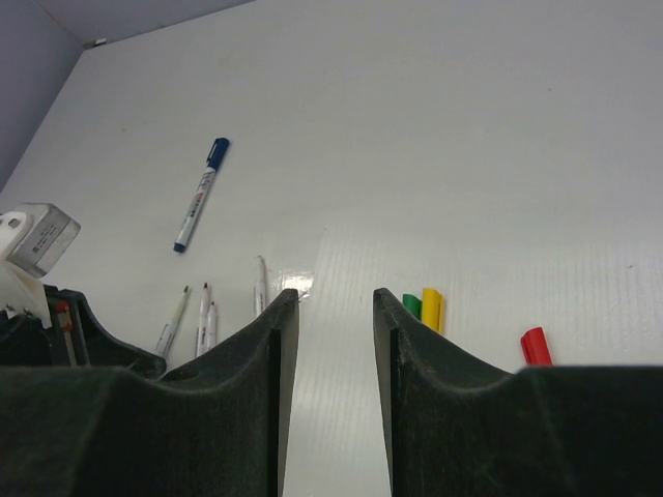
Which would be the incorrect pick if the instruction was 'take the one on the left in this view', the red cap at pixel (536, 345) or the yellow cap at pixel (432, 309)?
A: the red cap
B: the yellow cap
A
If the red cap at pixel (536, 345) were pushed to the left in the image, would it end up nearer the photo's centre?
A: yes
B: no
A
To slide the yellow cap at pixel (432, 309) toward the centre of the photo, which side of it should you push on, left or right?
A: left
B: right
B
